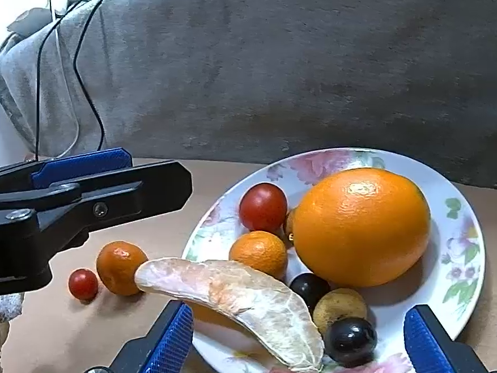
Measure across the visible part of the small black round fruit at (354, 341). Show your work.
Real span ≈ 2.5 cm
Endpoints: (324, 346), (377, 338)
Span in pixels = √((377 - 324)² + (346 - 338)²) = 54 px
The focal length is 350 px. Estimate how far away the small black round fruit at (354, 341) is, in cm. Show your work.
Distance = focal length × real span / span in pixels = 350 × 2.5 / 54 = 16.2 cm
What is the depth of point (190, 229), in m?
0.274
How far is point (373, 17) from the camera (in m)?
0.189
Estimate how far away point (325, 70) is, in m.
0.228
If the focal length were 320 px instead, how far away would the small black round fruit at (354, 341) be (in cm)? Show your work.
Distance = focal length × real span / span in pixels = 320 × 2.5 / 54 = 14.8 cm
